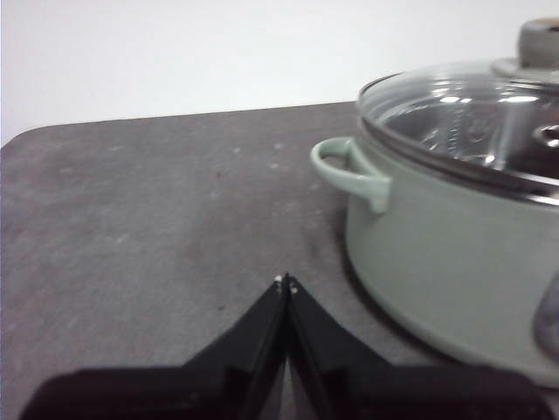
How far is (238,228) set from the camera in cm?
41.7

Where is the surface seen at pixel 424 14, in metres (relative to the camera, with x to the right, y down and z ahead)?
(0.260, -0.369, 0.750)

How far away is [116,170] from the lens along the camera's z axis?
0.555 m

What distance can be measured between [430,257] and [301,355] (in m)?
0.157

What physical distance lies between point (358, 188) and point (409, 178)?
0.033 metres

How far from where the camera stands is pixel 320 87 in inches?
31.10

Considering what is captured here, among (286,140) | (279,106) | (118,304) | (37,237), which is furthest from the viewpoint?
(279,106)

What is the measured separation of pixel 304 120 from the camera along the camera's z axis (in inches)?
27.89

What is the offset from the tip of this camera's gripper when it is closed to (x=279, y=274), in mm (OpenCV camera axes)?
(-5, 30, 221)

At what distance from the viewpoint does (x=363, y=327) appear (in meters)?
0.298

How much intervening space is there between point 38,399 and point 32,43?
31.75 inches

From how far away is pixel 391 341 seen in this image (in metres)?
0.285

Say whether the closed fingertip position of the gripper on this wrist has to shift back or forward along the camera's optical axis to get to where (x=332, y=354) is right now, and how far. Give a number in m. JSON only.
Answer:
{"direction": "back", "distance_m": 0.050}

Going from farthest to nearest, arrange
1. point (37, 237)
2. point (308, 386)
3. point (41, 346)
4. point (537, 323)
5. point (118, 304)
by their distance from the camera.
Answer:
point (37, 237) > point (118, 304) > point (41, 346) > point (537, 323) > point (308, 386)

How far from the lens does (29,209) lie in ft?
1.531

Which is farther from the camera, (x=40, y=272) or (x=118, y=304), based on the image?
(x=40, y=272)

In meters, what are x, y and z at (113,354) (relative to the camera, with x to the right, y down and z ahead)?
(-0.123, 0.103, 0.285)

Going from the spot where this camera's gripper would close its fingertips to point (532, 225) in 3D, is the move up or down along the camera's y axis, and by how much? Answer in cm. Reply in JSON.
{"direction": "up", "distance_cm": 2.0}

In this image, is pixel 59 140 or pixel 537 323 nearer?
pixel 537 323

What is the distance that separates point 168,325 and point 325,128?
0.455m

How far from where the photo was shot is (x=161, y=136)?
0.665 metres

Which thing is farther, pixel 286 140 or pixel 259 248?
pixel 286 140

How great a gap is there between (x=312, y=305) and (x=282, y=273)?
0.248 m

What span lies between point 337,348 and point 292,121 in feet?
2.131

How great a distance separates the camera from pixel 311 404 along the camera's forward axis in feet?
0.283

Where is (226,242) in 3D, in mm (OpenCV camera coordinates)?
(-60, 32, 397)

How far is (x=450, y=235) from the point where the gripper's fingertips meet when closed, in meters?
0.121
